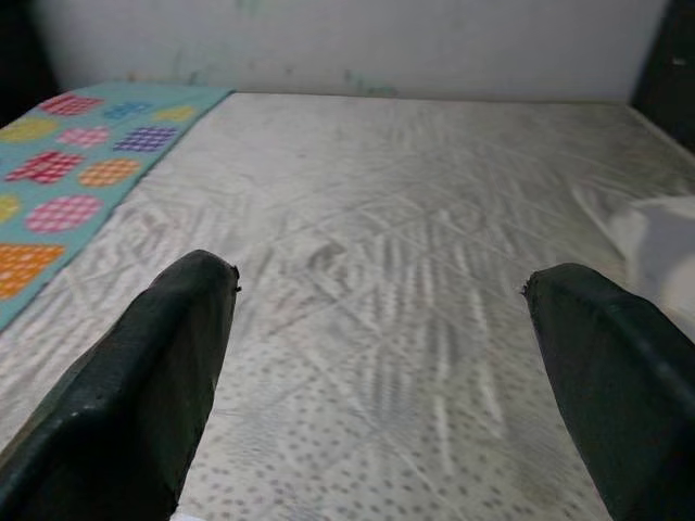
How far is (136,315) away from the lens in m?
0.069

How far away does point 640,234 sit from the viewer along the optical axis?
66.4 centimetres

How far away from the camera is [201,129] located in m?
1.122

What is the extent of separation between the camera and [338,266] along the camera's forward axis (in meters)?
0.696

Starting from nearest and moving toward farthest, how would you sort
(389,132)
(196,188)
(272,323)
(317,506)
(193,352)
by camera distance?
1. (193,352)
2. (317,506)
3. (272,323)
4. (196,188)
5. (389,132)

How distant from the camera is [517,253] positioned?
72.7 cm

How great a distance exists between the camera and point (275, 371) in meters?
0.540

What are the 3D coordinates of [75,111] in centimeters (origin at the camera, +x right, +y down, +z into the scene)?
(-73.0, -40.0, 118.9)

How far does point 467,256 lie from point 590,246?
0.718ft

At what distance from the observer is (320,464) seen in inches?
17.72

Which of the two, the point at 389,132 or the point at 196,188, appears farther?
the point at 389,132

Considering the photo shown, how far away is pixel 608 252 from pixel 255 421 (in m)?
0.624

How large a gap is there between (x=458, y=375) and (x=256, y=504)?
267 millimetres

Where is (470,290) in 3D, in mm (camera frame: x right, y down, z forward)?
(186, 47, 655)

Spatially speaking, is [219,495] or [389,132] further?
[389,132]

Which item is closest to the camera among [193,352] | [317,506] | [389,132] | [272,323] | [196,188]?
[193,352]

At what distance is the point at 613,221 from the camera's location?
774mm

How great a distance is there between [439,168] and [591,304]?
0.916 m

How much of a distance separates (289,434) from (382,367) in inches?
5.45

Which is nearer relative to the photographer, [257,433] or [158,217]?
[257,433]

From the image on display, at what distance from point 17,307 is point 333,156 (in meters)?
0.649

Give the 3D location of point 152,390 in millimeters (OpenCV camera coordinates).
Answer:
(-27, 18, 61)

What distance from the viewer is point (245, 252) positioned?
0.728 m
